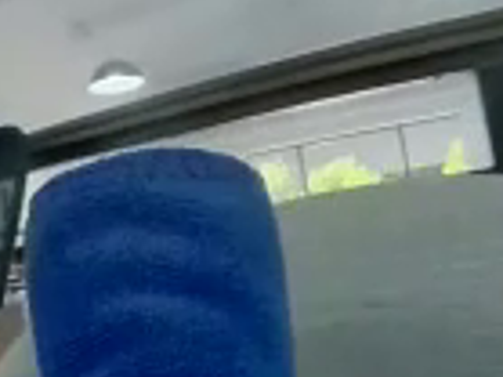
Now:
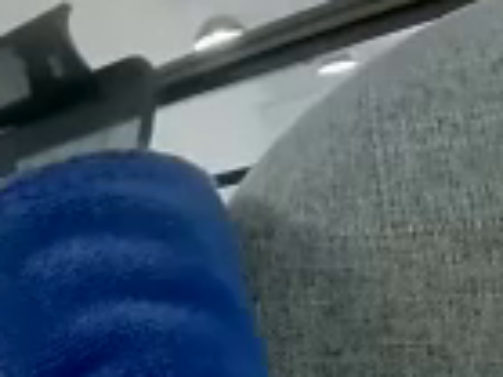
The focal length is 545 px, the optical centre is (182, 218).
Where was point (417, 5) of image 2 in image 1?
[269, 94]
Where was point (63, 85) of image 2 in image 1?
out of view
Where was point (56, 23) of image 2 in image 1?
out of view
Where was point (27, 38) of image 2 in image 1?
out of view
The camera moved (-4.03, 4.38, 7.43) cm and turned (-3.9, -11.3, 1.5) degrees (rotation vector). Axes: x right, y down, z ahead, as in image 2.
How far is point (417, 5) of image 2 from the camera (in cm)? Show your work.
Match in image 1: (269, 94)
Lens distortion: too large to triangulate
Estimated depth ≈ 71.5 cm
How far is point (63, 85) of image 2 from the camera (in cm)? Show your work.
Match in image 1: out of view, so can't triangulate
Estimated depth ≈ 90.0 cm
